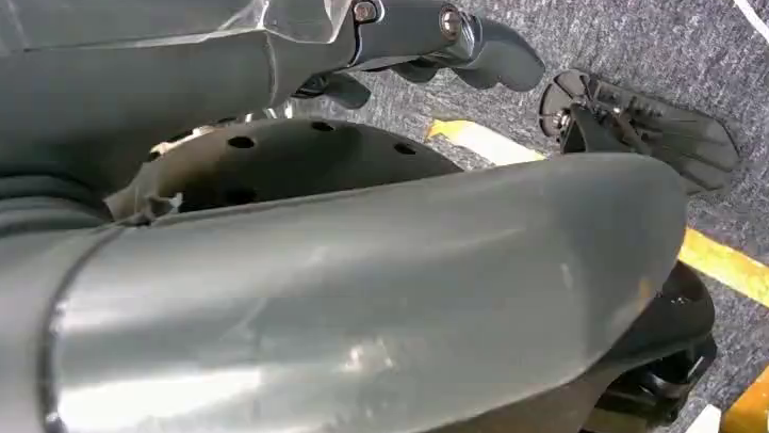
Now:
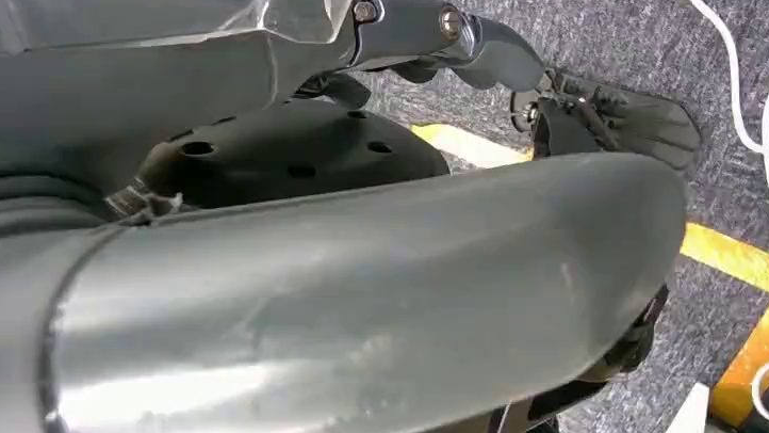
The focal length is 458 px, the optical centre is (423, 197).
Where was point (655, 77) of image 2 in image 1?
[696, 91]
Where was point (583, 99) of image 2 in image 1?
[617, 109]
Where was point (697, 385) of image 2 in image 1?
[708, 406]
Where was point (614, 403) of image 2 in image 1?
hidden
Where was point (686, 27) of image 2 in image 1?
[735, 41]
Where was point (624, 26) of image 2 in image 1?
[668, 34]
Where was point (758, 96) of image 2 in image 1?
out of view
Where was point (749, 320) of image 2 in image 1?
out of view
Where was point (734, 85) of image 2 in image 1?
out of view
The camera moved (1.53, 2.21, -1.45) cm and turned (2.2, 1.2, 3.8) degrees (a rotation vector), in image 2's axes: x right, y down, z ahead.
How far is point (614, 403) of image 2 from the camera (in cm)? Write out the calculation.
In image 1: hidden, so can't triangulate
Depth by eye ≈ 72.6 cm
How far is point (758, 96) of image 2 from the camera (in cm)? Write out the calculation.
In image 1: out of view, so can't triangulate
Depth by eye ≈ 48.8 cm
